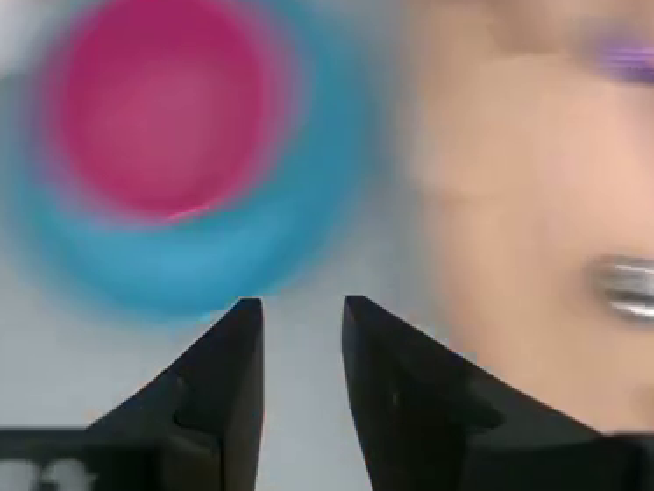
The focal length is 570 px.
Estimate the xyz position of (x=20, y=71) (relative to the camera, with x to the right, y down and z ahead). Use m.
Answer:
(-0.242, -0.138, 0.416)

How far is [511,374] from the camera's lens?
0.364 m

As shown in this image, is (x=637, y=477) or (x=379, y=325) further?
(x=379, y=325)

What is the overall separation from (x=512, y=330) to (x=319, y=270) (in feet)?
0.409

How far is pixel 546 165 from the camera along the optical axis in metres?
0.389

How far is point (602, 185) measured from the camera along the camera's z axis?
38.5cm

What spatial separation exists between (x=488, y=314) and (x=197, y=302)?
184 millimetres

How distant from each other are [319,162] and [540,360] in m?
0.186

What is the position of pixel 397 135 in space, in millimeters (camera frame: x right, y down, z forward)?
(47, -75, 394)

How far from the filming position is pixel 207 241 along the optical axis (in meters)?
0.380

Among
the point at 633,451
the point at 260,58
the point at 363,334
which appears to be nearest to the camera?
the point at 633,451

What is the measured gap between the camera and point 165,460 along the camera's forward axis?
0.114 feet

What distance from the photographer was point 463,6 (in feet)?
1.355

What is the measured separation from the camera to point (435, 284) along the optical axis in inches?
14.79

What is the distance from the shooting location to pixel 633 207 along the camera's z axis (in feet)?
1.252

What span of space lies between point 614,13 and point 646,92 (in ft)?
0.199

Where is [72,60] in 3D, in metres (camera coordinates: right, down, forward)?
(-0.157, -0.114, 0.329)

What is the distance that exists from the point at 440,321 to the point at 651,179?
0.533ft

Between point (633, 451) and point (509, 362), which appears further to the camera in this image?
point (509, 362)

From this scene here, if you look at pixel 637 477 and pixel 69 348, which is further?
pixel 69 348

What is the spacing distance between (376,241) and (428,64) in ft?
0.435

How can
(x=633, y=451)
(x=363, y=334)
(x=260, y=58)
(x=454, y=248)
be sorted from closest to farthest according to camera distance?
1. (x=633, y=451)
2. (x=363, y=334)
3. (x=260, y=58)
4. (x=454, y=248)

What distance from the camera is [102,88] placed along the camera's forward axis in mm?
333
